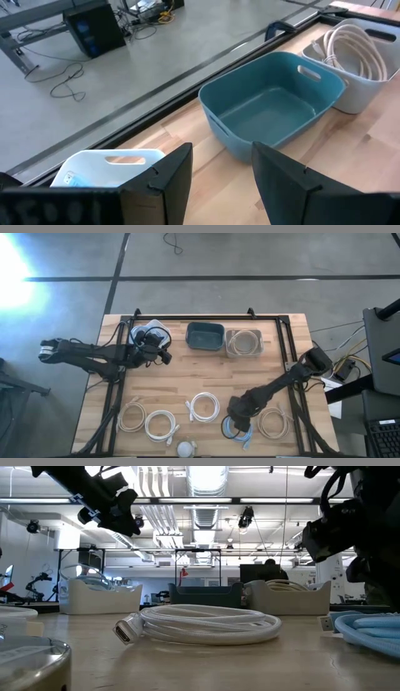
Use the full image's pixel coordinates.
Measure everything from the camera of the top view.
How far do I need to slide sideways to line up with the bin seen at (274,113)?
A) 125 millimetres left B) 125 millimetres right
B
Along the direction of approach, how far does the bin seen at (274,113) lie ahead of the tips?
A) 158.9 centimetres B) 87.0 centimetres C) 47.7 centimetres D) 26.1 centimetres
D
